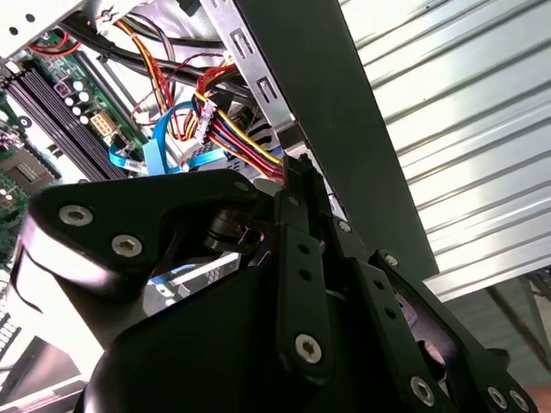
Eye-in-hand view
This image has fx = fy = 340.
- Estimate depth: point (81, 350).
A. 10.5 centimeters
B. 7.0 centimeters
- B
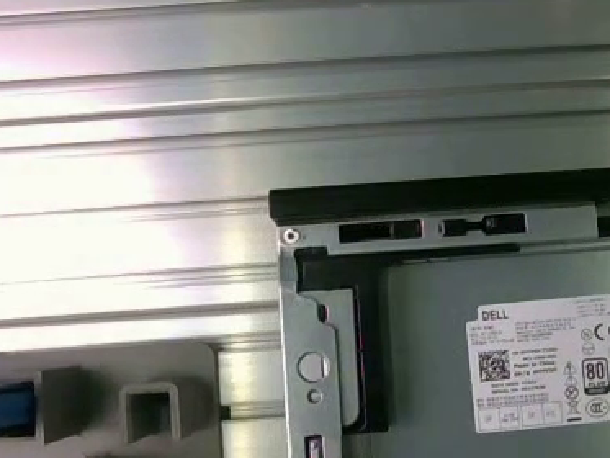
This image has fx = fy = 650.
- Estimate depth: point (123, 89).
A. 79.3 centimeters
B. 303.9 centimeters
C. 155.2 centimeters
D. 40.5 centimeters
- D
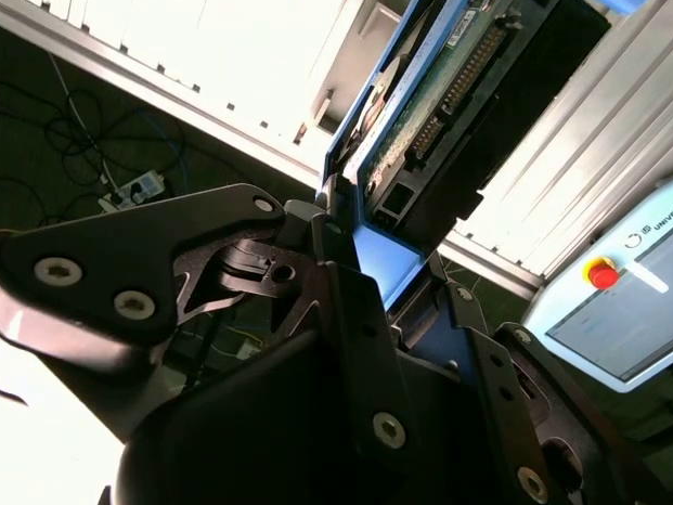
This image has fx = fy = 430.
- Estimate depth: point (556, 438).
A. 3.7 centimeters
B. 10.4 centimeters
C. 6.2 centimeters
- B
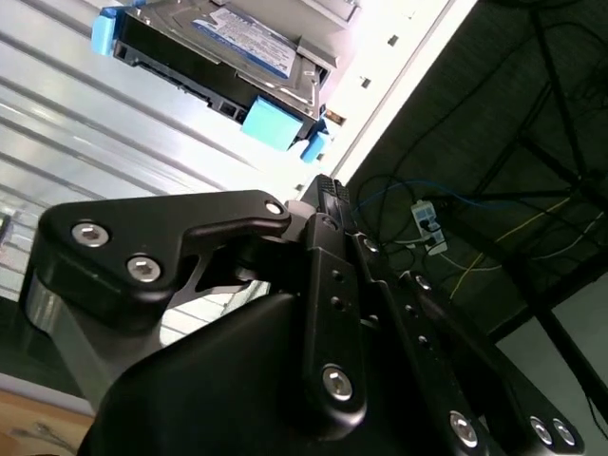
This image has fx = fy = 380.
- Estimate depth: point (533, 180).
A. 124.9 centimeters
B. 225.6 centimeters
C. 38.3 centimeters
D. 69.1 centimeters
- A
